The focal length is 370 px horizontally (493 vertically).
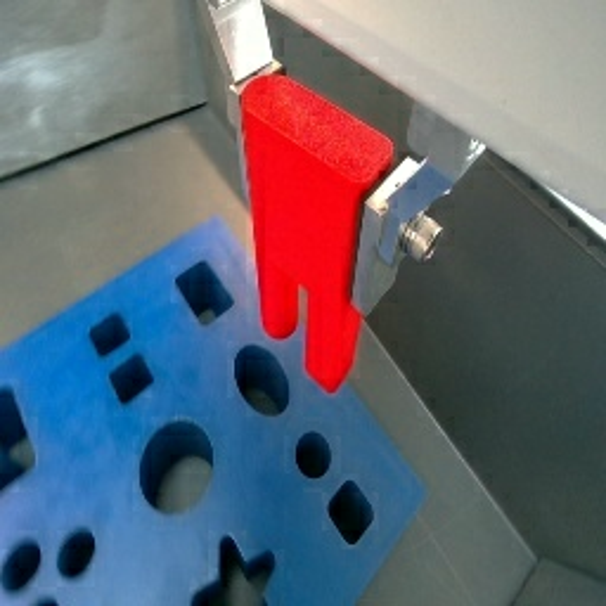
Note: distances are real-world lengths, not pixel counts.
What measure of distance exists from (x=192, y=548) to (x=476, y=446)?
212mm

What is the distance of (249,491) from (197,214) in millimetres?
238

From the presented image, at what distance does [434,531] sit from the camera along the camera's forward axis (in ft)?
0.862

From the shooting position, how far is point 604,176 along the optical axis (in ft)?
0.200

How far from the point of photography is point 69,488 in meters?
0.208

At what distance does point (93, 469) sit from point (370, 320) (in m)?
0.231

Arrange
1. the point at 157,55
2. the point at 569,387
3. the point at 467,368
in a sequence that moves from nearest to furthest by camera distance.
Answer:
the point at 569,387, the point at 467,368, the point at 157,55

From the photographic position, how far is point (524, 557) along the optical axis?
260mm

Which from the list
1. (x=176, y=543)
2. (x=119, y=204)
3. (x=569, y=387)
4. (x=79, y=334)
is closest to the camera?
(x=176, y=543)

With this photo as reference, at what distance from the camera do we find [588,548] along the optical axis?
9.23 inches

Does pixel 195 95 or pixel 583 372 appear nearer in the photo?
pixel 583 372

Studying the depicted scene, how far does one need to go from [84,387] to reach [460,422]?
27.2cm

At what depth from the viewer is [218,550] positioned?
0.202 meters

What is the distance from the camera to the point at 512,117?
67 mm

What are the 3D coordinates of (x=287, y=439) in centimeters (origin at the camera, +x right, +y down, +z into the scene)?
(-0.5, 6.5, 23.3)

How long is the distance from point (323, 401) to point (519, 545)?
16.6 centimetres

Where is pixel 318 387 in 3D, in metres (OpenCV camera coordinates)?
(0.015, 0.043, 0.252)

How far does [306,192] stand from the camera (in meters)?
0.119

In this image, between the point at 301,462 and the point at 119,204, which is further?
the point at 119,204

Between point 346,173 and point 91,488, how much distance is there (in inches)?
7.81

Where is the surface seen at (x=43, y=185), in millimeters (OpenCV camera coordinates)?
(-265, -92, 384)

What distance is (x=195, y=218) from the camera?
1.249ft

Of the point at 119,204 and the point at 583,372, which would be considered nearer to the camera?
the point at 583,372
